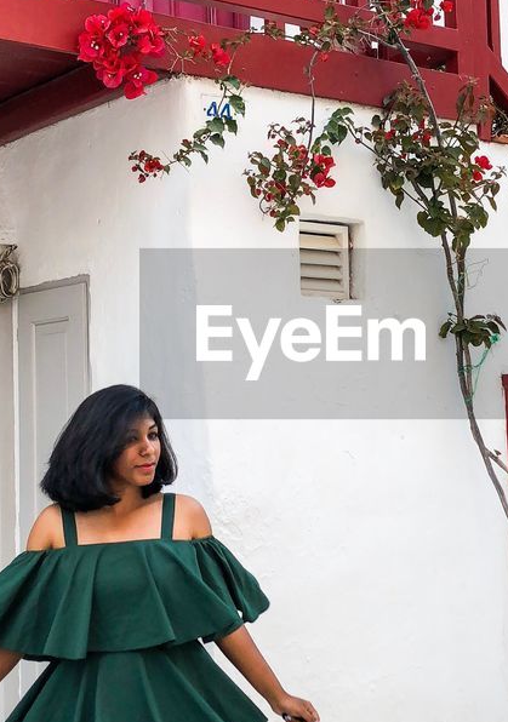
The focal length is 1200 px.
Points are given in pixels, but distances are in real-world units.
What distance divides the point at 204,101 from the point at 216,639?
6.12 ft

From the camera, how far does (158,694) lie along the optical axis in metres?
3.02

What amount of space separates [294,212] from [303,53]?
647 mm

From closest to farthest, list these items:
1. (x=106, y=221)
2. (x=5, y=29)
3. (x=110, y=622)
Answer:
(x=110, y=622) → (x=5, y=29) → (x=106, y=221)

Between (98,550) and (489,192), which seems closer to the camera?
(98,550)

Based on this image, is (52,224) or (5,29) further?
(52,224)

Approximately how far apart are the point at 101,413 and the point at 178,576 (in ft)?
1.49

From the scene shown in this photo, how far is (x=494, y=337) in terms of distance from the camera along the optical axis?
15.5ft

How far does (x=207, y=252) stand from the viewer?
409 centimetres

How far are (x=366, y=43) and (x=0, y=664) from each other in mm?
2674

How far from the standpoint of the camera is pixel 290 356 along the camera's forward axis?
4.27 meters

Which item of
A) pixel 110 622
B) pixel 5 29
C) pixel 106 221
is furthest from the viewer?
pixel 106 221

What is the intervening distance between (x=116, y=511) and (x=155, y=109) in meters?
1.64

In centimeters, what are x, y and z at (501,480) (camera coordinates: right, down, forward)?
(100, 48, 484)

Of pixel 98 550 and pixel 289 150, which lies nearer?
pixel 98 550

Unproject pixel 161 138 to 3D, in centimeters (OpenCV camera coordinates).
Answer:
(-32, -77, 414)

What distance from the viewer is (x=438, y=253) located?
470 centimetres

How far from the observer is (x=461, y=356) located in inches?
184

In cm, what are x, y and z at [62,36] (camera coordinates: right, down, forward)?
(-60, -102, 377)

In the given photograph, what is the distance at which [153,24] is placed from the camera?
3.68m

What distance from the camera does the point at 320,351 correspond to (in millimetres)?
4373

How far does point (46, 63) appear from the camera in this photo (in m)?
4.11

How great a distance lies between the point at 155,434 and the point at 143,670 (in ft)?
1.92
